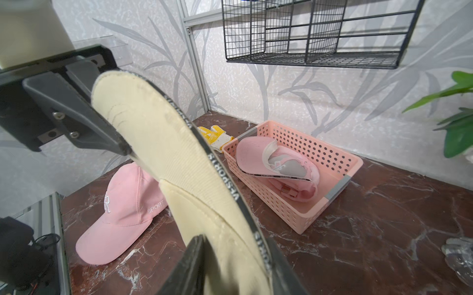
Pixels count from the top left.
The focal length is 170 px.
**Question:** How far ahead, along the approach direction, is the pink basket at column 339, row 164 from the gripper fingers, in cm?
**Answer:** 30.2

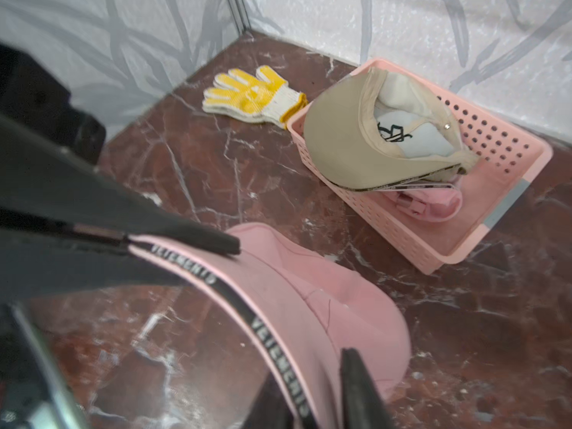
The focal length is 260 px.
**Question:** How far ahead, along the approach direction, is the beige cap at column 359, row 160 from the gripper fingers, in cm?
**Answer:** 25.1

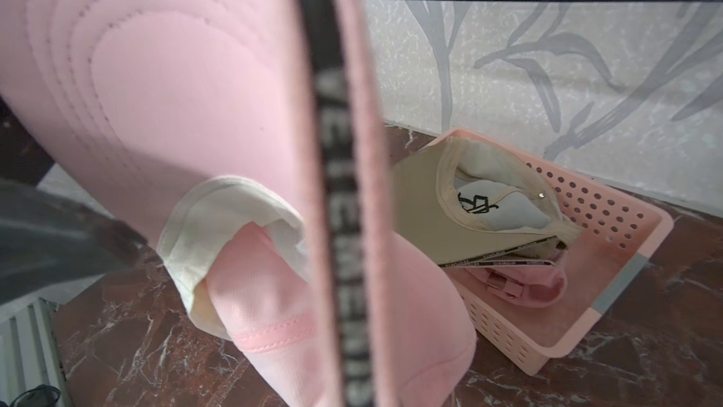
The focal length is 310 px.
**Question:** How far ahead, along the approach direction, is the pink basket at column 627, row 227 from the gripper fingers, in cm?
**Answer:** 26.2

